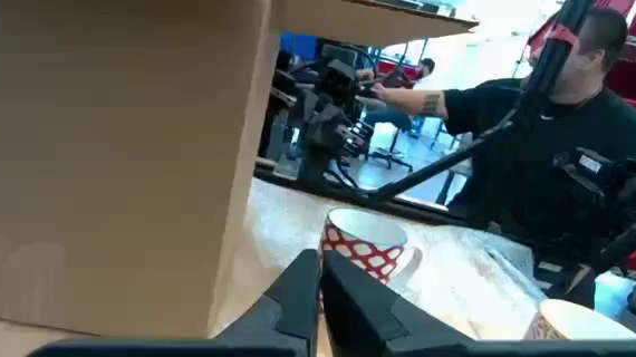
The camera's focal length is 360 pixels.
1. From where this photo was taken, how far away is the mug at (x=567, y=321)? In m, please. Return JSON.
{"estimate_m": 0.272}
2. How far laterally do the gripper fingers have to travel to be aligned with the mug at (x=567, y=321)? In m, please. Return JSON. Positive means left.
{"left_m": -0.199}
